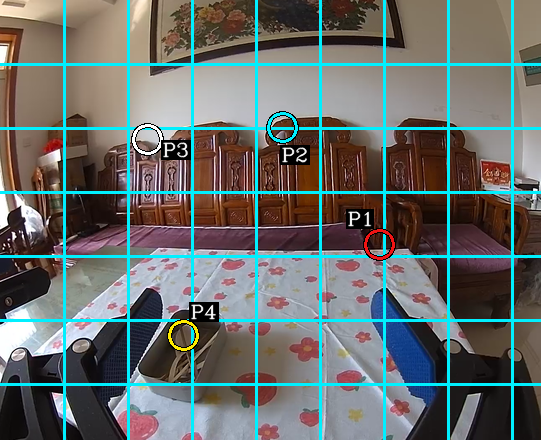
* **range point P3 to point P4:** 1.7 m.
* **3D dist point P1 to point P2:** 0.9 m.
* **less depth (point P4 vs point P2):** Point P4.
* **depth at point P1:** 1.1 m.
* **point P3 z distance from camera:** 1.8 m.
